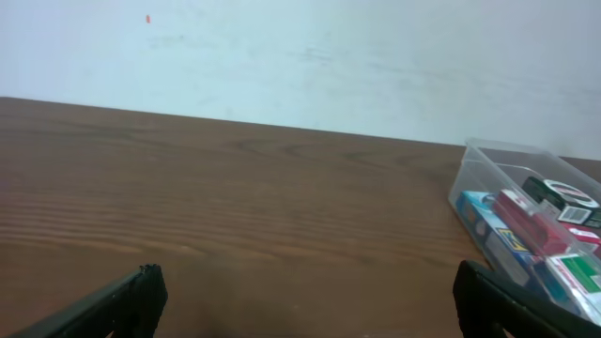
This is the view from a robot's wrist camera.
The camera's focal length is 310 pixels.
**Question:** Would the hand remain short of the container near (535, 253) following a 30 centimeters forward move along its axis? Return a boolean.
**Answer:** false

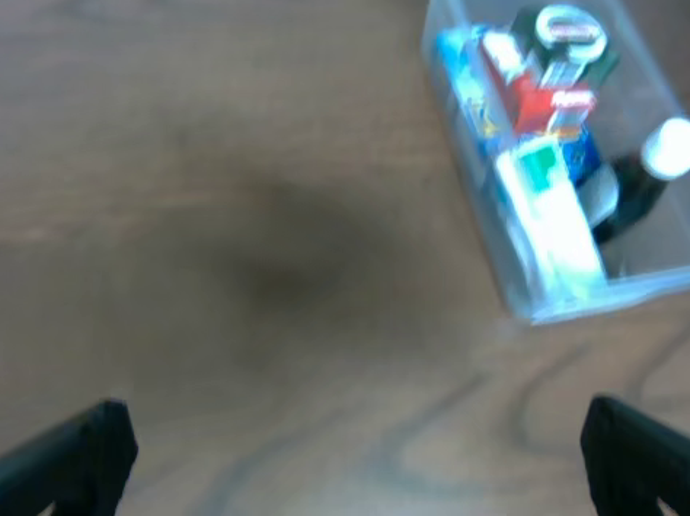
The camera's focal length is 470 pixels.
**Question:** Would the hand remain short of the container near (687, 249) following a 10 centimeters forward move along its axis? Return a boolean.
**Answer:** true

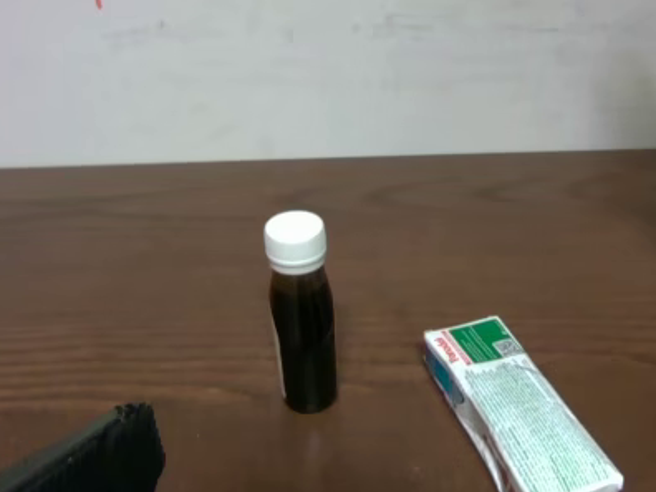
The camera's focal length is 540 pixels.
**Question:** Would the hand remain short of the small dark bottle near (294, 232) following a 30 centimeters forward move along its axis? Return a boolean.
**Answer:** false

